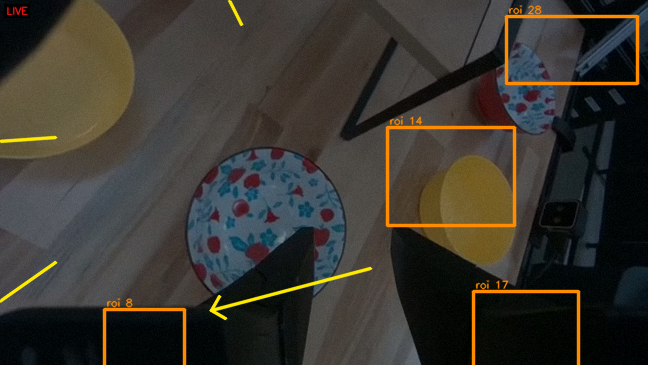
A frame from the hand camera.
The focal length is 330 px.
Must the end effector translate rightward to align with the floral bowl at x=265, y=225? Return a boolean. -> false
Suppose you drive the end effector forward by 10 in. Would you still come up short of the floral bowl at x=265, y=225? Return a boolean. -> false
